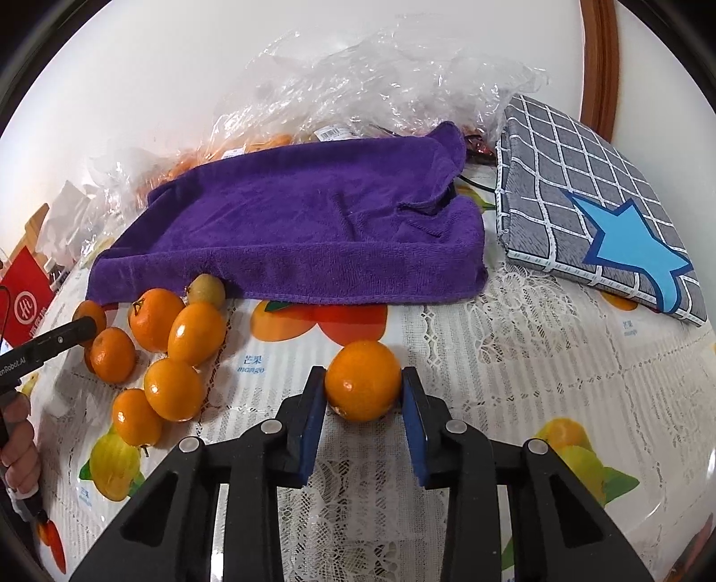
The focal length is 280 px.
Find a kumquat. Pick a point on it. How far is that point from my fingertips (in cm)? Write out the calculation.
Where the fingertips would meet: at (365, 380), depth: about 12.9 cm
Kumquat: at (364, 381), depth: about 10.2 cm
Forward = object depth - fingertip depth = 10.2 - 12.9 = -2.7 cm
Right of the fingertips: about -0.1 cm
Down from the fingertips: about -0.7 cm
Total distance = sqrt(forward^2 + right^2 + down^2) = sqrt((-2.7)^2 + (-0.1)^2 + (-0.7)^2) = 2.8 cm
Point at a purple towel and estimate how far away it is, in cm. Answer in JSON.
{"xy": [309, 224], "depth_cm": 21.7}
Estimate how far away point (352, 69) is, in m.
0.287
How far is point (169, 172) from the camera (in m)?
0.333
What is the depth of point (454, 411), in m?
0.116
